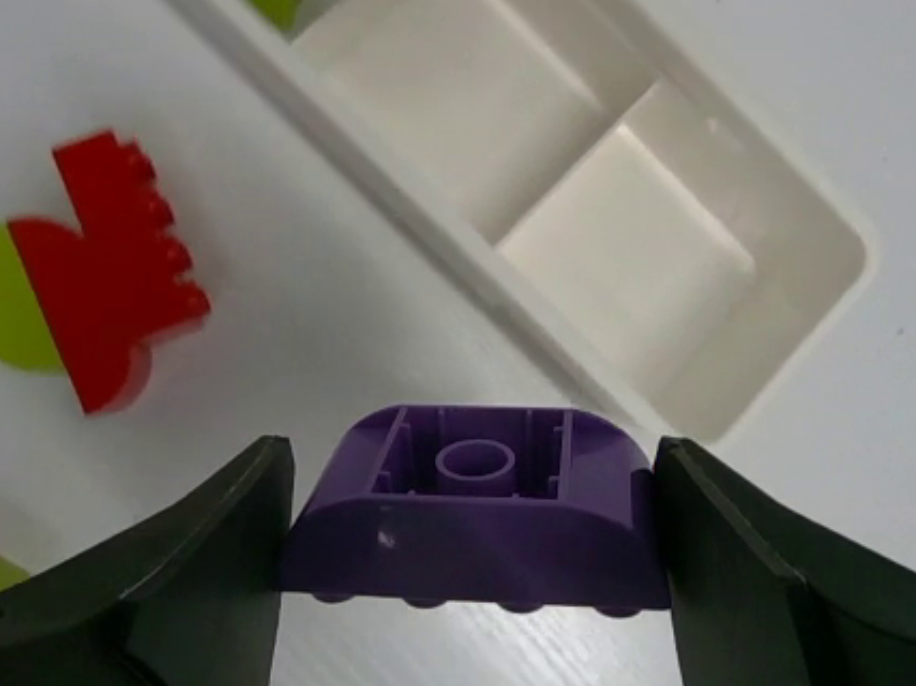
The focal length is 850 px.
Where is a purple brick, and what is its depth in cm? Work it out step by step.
Pixel: (507, 506)
Opposite edges: (310, 500), (649, 514)
Apparent span = √((649 - 310)² + (514 - 500)²) = 339 px
Real span ≈ 5.2 cm
Depth = focal length · real span / apparent span = 850 · 5.2 / 339 = 13.0 cm
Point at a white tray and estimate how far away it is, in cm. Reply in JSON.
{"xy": [503, 99], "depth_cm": 30.4}
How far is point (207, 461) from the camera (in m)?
0.280
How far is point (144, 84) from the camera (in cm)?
28.5
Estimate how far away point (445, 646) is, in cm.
28.9
